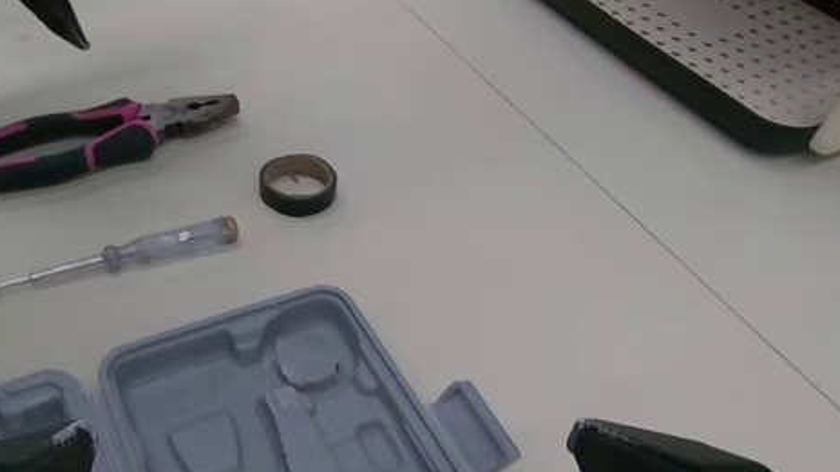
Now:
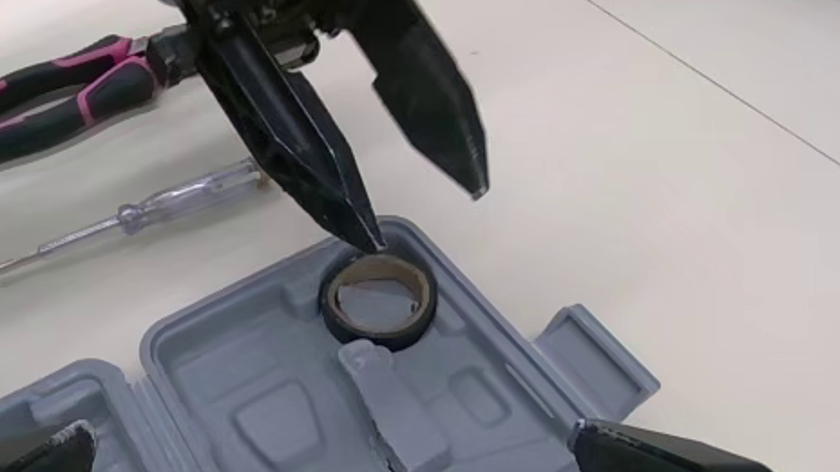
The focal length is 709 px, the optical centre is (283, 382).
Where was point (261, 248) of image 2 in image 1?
[220, 298]
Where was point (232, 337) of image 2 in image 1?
[181, 369]
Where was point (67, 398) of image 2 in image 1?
[31, 400]
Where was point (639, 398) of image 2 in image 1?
[504, 465]
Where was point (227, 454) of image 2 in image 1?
[158, 467]
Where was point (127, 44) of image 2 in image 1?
[137, 108]
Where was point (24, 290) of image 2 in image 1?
[10, 305]
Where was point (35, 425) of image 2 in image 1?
out of view
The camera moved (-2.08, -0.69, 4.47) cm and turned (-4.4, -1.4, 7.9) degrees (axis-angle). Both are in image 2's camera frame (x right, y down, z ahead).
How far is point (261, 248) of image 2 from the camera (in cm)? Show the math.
In image 1: (220, 298)
Lens distortion: small
With the camera's turn undone = (220, 298) rotated by (4.4, 1.4, -7.9) degrees = (222, 251)
Parallax in x = 222 − 261 = -39 px
Pixels from centre = 222 − 283 = -61 px
Depth = (focal length × move right − pixels from centre × move ahead) ÷ parallax = (709 × (-2.08) − (-61) × 4.47) ÷ (-39) = (-1474.72 − (-272.67)) ÷ (-39) = -1202.05 ÷ (-39) = 30.8 cm
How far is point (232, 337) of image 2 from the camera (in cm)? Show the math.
In image 1: (181, 369)
Lens distortion: small
With the camera's turn undone = (181, 369) rotated by (4.4, 1.4, -7.9) degrees = (194, 328)
Parallax in x = 194 − 232 = -38 px
Pixels from centre = 194 − 283 = -89 px
Depth = (focal length × move right − pixels from centre × move ahead) ÷ parallax = (709 × (-2.08) − (-89) × 4.47) ÷ (-38) = (-1474.72 − (-397.83)) ÷ (-38) = -1076.89 ÷ (-38) = 28.3 cm
